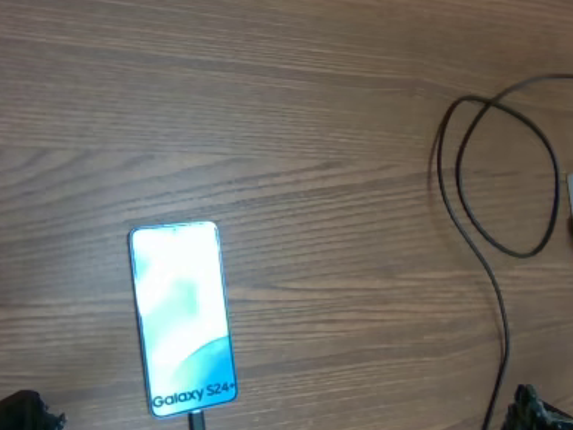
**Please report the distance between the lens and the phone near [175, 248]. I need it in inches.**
Depth: 16.1 in.

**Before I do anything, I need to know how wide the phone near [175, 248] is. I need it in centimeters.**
The phone near [175, 248]: about 7.4 cm.

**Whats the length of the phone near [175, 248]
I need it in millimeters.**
156 mm, roughly.

